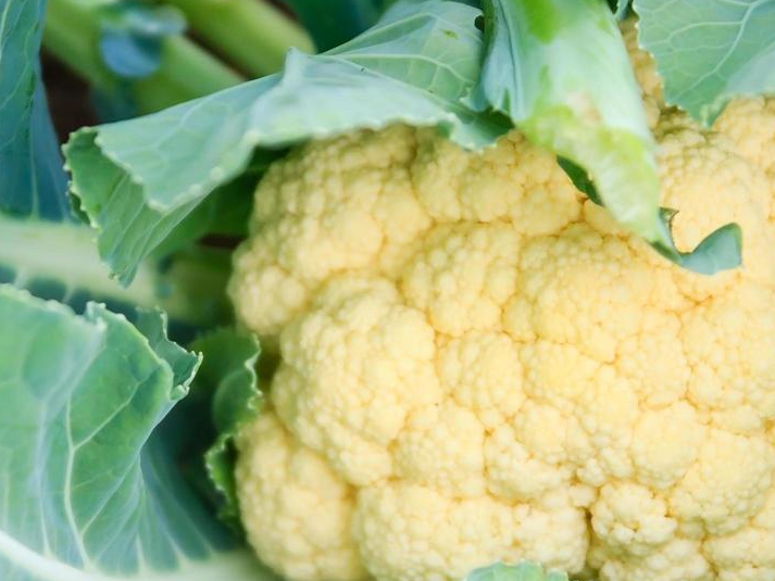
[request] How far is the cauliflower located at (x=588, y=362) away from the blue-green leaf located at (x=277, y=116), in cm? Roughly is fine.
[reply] Approximately 10 centimetres.
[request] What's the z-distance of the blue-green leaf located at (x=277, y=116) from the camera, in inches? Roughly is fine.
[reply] Approximately 16 inches.
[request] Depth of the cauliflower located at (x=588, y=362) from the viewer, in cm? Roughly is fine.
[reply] Approximately 47 centimetres.
